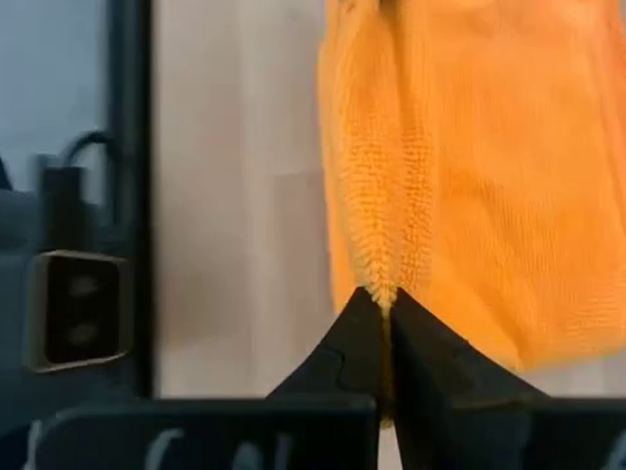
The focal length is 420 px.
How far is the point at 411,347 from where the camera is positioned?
72 mm

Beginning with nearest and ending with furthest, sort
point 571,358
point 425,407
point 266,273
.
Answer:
point 425,407 < point 571,358 < point 266,273

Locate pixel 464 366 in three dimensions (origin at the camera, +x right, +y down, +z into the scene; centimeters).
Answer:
(2.3, 2.0, 6.3)

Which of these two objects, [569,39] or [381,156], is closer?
[381,156]

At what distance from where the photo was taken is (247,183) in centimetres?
21.3

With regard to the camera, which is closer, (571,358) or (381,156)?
(381,156)

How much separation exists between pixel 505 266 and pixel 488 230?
0.017 metres

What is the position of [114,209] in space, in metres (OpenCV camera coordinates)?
(-0.097, -0.012, 0.216)

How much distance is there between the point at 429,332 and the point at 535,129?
141 millimetres

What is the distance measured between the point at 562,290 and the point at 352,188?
0.113 m

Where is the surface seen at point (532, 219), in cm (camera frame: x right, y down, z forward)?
(9.2, -0.6, 16.9)

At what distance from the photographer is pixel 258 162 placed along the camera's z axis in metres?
0.212

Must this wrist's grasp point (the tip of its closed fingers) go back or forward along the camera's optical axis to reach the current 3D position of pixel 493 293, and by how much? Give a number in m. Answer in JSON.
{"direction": "forward", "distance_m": 0.062}

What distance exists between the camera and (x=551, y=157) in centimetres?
17.2

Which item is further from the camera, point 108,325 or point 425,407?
point 108,325

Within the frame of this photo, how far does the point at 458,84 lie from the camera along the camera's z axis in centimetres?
18.1

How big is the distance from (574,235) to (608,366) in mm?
56

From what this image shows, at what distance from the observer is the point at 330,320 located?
193mm

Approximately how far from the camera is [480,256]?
172 mm

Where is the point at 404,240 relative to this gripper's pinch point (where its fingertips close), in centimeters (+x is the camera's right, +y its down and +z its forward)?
(0.4, -1.7, 0.0)

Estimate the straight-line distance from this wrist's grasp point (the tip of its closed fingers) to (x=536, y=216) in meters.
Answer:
0.099

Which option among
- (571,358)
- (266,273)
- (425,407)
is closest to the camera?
(425,407)

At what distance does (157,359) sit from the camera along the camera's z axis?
21.2 cm

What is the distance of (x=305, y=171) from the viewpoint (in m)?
0.204

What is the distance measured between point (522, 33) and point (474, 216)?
0.286ft

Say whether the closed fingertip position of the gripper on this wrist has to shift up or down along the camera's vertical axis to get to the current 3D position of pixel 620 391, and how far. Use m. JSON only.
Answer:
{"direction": "down", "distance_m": 0.045}

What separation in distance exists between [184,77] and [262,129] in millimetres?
56
